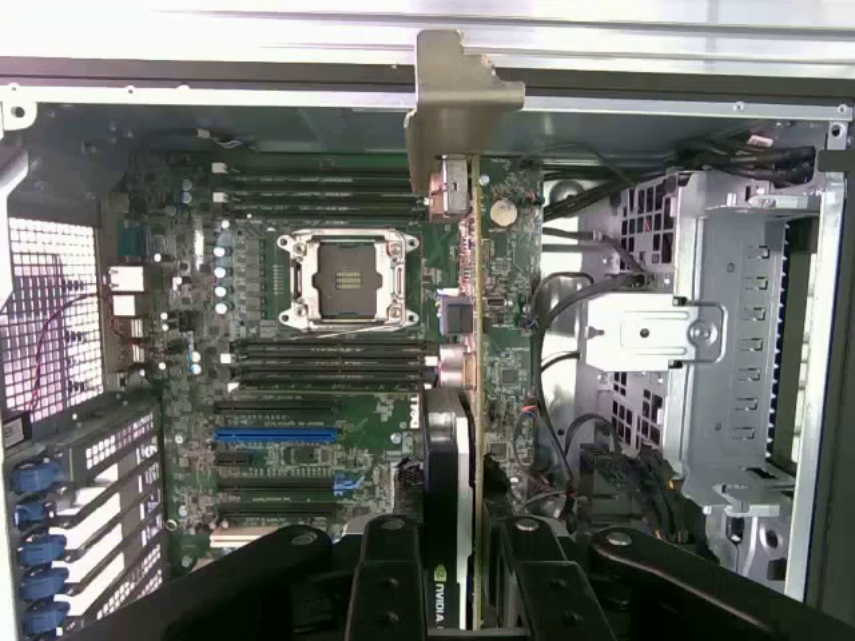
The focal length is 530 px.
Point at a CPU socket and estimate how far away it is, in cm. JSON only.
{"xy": [349, 273], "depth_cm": 40.4}
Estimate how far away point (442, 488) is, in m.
0.128
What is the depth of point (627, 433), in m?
0.415
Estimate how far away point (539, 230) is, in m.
0.390
